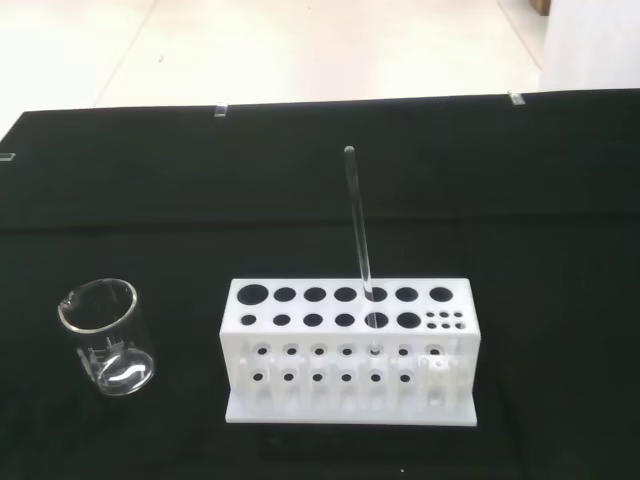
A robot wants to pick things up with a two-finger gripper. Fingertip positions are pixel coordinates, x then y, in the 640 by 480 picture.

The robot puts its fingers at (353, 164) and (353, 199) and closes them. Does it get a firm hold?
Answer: Yes

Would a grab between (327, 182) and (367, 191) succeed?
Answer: Yes

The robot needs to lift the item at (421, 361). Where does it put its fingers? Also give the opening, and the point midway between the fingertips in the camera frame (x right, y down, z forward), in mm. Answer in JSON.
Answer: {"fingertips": [[331, 160], [342, 226]], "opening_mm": 89, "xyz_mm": [10, -38, 473]}

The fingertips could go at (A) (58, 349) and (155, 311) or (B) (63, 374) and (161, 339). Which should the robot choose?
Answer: A

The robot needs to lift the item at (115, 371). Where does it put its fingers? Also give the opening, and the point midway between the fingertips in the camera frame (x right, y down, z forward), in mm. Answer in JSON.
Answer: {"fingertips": [[56, 345], [153, 307]], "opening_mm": 90, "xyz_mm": [-204, 80, 579]}

